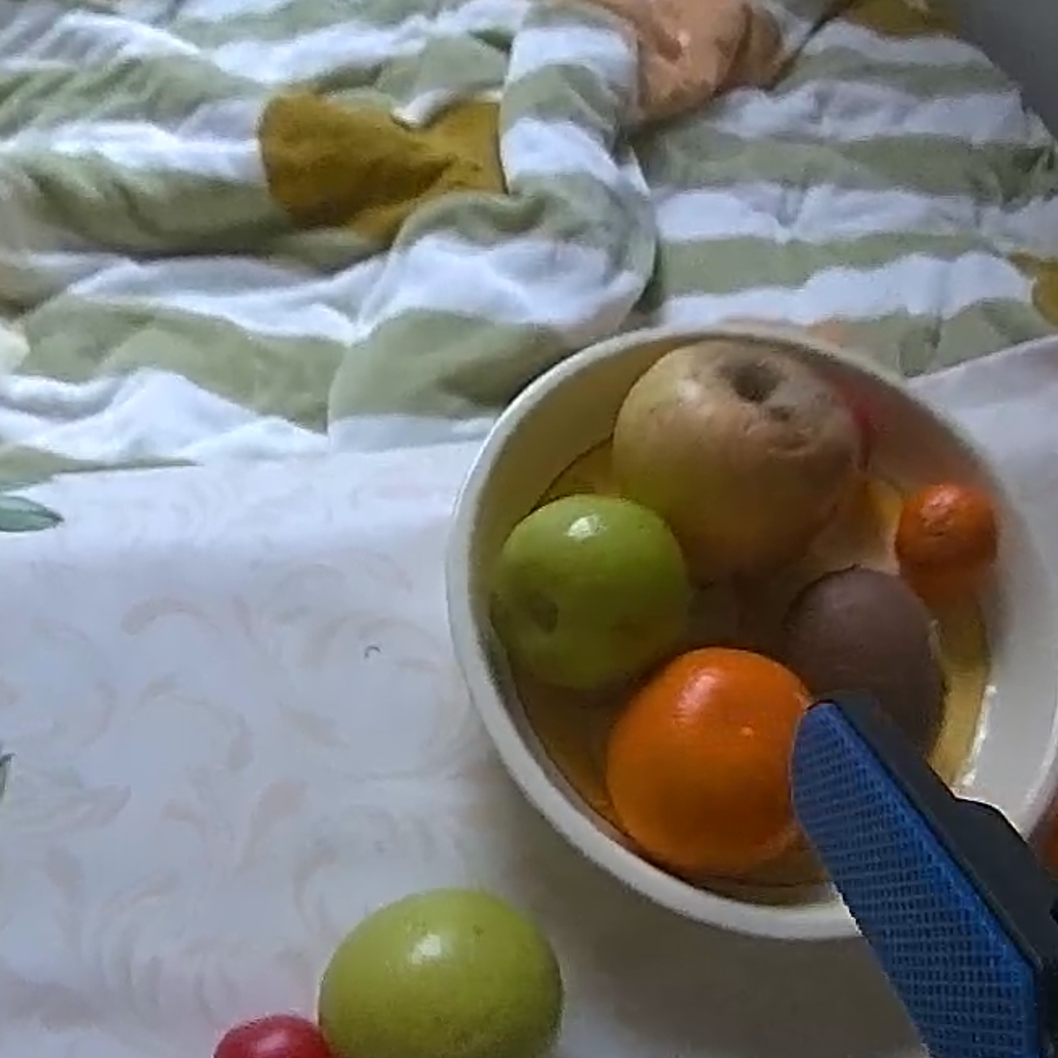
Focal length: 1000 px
Input: Estimate the large green apple @ (592, 589)'s real width, not how big it looks in the image.
A) 9 inches
B) 2 inches
C) 4 inches
D) 1 inch
Output: B
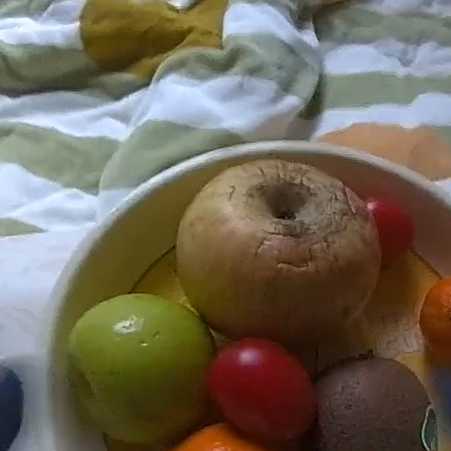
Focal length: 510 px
Input: Estimate the small red tomato @ (258, 383)'s real width, not how big it looks in the image. Round it.
Output: 1 inch
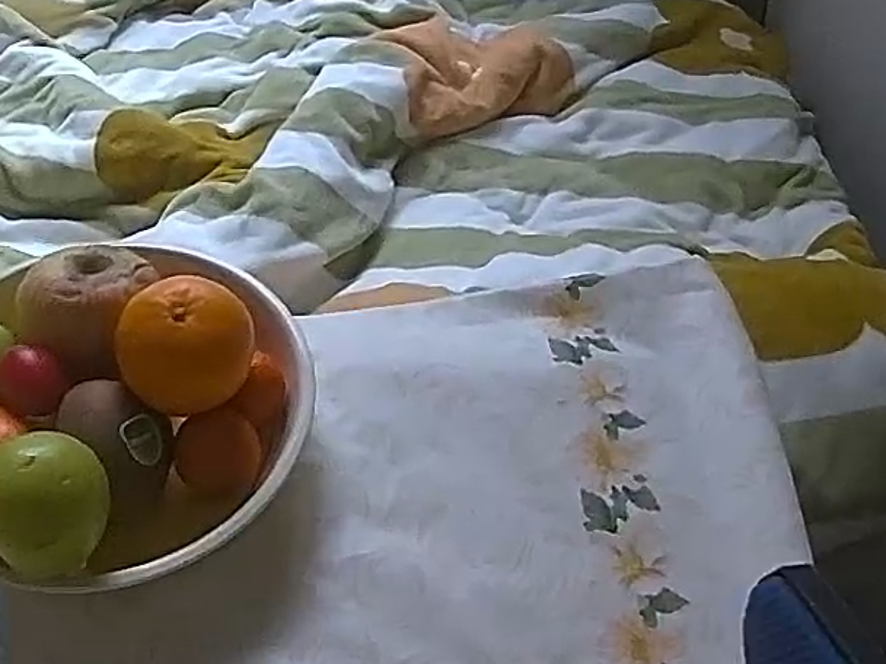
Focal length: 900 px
Input: Estimate the large orange @ (187, 334)'s real width, not how big it looks in the image. Round it.
Output: 2 inches
